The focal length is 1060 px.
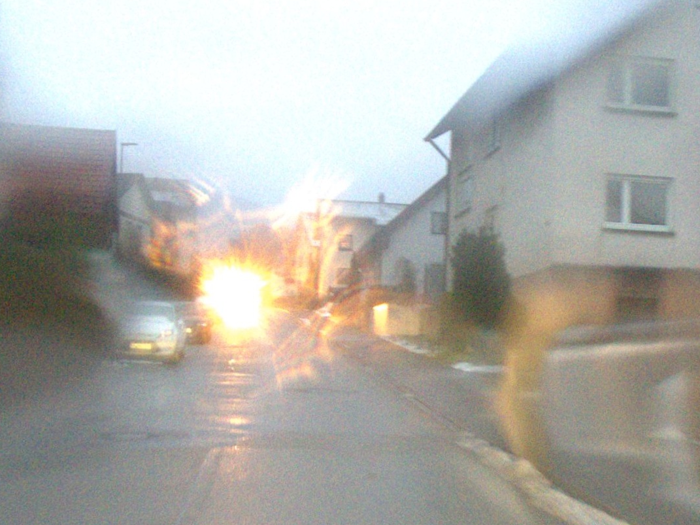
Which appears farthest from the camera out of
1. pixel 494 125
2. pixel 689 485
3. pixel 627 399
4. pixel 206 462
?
pixel 494 125

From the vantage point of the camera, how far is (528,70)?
1161 inches

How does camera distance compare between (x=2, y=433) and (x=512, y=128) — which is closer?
(x=2, y=433)

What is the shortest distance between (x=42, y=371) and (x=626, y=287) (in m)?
14.1

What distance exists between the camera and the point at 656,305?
26.5 metres

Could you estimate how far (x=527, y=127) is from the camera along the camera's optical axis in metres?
29.1

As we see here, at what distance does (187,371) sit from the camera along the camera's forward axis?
26.4m

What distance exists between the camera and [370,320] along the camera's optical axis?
4973 centimetres

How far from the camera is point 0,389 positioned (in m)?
17.8

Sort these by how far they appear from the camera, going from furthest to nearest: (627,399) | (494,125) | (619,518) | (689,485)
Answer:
(494,125) > (627,399) > (689,485) > (619,518)

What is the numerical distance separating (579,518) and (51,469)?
17.2 ft

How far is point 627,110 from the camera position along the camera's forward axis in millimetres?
26805

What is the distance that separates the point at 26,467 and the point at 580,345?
59.1 ft

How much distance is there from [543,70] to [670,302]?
6.76m

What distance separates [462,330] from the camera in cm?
2677

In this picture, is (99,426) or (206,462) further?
(99,426)

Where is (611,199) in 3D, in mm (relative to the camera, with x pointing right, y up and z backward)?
(7885, 1834, -31466)

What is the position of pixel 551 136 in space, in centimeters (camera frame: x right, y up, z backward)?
(519, 307, -2696)

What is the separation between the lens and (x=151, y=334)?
26.5 metres

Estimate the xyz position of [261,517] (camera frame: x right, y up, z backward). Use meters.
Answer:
(-0.67, -1.84, -8.02)

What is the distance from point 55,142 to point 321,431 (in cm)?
3460

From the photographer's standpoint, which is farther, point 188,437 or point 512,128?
point 512,128

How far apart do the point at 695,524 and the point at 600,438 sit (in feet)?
17.2
